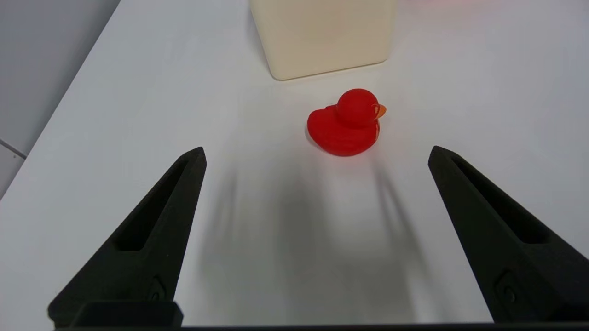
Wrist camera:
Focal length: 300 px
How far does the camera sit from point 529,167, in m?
~0.189 meters

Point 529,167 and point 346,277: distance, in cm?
~13.8 centimeters

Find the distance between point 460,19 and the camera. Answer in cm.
~29.1 centimeters

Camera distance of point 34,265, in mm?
~212 millimeters

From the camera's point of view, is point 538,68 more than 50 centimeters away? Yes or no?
no

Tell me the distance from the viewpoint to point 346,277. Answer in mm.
~171 millimeters

